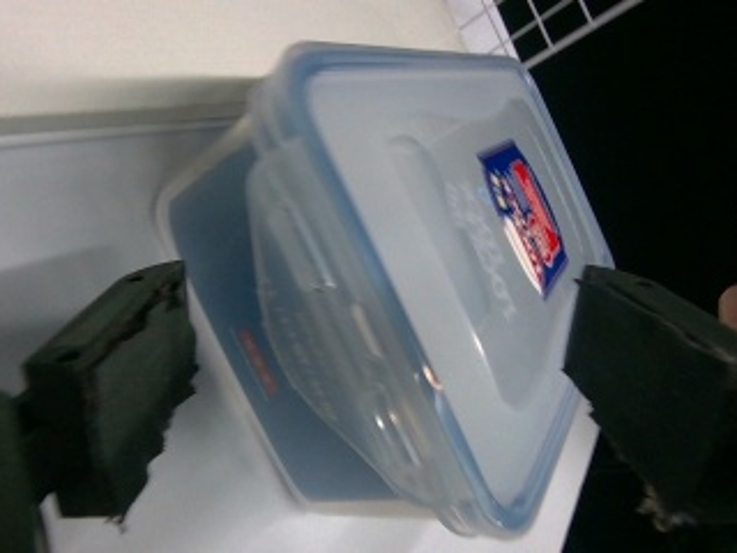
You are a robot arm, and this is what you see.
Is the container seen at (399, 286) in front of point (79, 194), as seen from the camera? yes
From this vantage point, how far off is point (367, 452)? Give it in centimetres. Close to 12.1 centimetres.
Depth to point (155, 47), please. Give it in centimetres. Around 14.8 centimetres.
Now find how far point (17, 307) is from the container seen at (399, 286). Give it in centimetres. That's roughly 8.7 centimetres.
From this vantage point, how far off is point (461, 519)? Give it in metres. The camera is 0.113 metres from point (461, 519).
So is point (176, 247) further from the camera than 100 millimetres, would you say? yes
